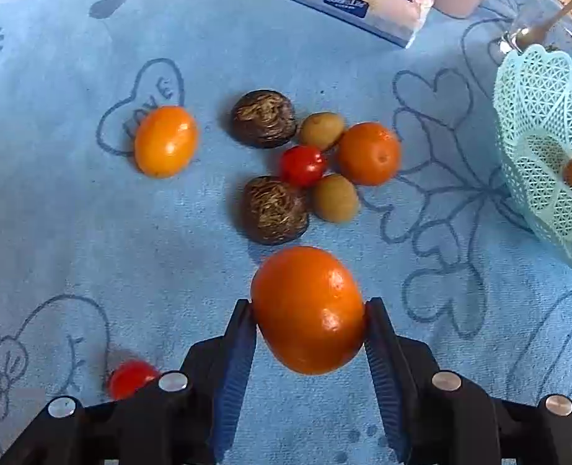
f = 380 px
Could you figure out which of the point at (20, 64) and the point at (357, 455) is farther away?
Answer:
point at (20, 64)
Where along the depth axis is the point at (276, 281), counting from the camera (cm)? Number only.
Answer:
10.7
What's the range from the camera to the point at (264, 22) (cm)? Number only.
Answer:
27.0
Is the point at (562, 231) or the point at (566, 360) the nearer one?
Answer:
point at (566, 360)
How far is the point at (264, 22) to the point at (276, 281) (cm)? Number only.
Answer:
24.4
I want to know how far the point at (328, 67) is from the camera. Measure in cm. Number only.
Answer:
26.3
